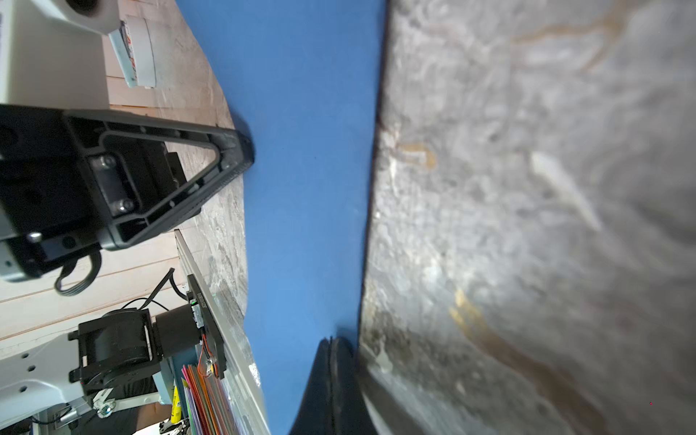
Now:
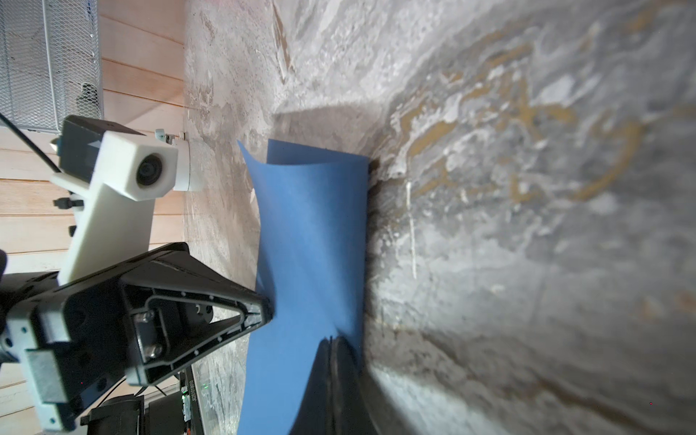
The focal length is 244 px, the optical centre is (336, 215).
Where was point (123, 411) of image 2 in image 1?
[120, 322]
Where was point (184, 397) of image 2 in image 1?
[193, 306]
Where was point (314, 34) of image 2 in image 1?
out of view
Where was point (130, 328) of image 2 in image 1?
moved
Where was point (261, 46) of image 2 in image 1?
out of view
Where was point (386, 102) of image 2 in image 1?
out of view
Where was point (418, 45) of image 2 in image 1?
out of view
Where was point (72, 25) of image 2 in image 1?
out of view
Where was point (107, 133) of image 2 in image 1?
out of view
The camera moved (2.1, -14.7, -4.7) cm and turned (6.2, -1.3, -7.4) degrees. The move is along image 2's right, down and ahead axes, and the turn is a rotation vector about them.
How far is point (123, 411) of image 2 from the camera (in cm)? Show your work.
Same point in image 1: (120, 322)
Lens distortion: small, but non-square pixels can throw off triangulation
Depth ≈ 36.1 cm
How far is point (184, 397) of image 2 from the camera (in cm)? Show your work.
Same point in image 1: (193, 306)
Lens distortion: small, but non-square pixels can throw off triangulation
Depth ≈ 41.5 cm
